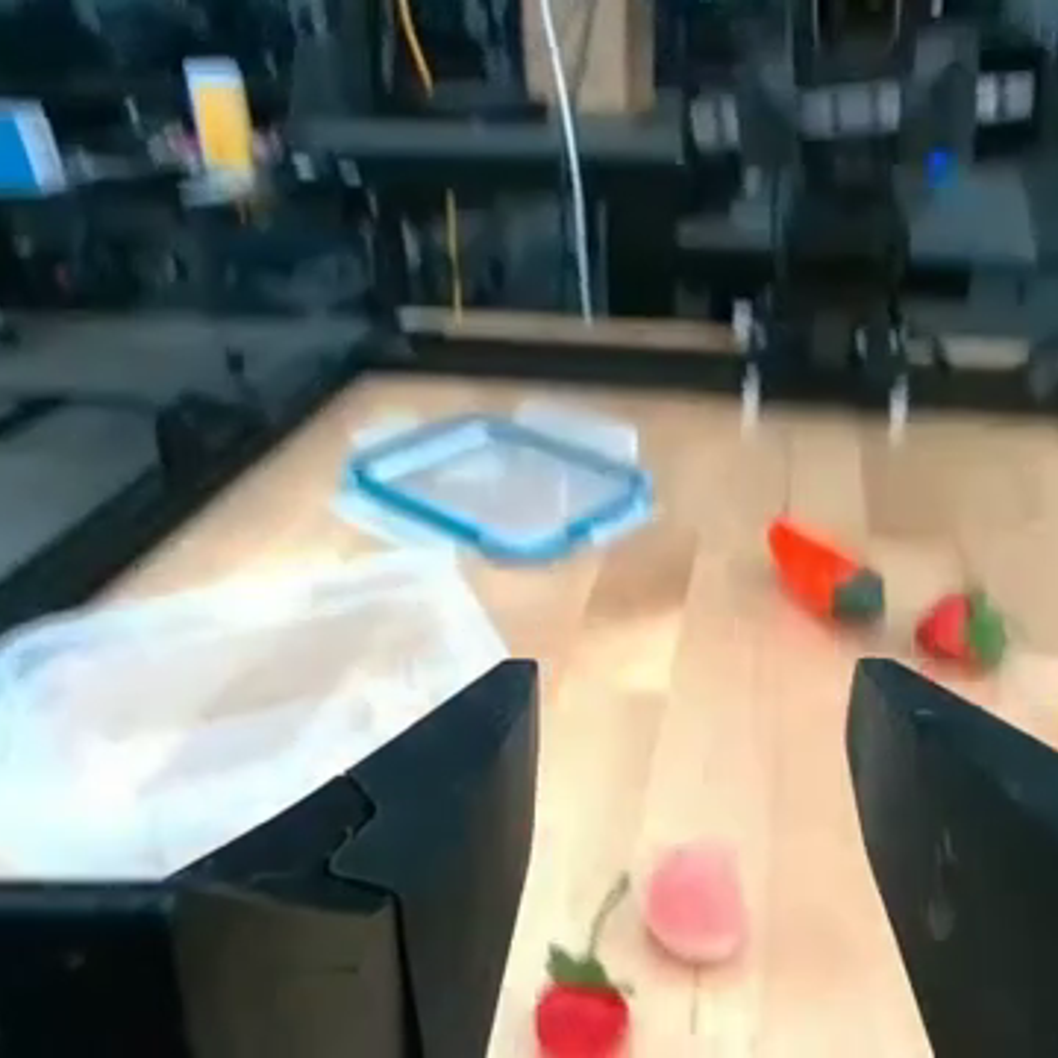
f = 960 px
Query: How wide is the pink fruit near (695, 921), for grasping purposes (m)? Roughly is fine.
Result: ~0.03 m
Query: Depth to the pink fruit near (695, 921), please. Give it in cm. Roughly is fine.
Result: ~29 cm
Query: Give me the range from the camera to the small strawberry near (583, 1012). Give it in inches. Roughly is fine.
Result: ~10 in
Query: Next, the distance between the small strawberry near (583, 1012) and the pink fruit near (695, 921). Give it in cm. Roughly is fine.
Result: ~4 cm
